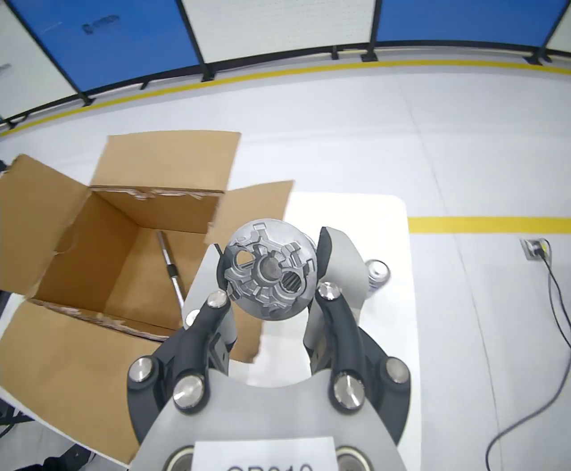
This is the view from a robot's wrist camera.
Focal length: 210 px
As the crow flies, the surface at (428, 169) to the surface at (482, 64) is 1430 millimeters.
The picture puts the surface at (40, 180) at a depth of 358 millimeters.
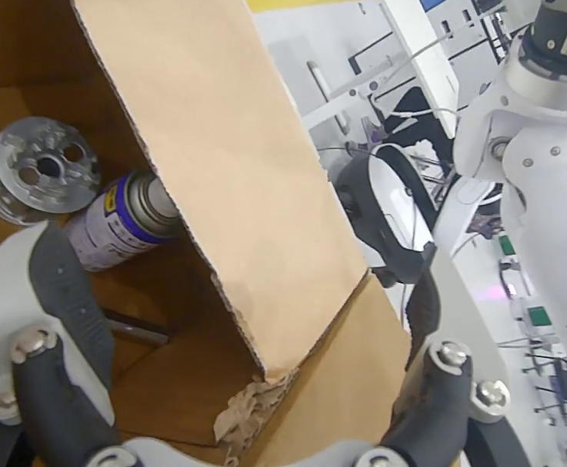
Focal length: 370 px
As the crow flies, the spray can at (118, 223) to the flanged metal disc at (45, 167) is 56 millimeters.
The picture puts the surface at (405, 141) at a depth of 2333 millimeters.
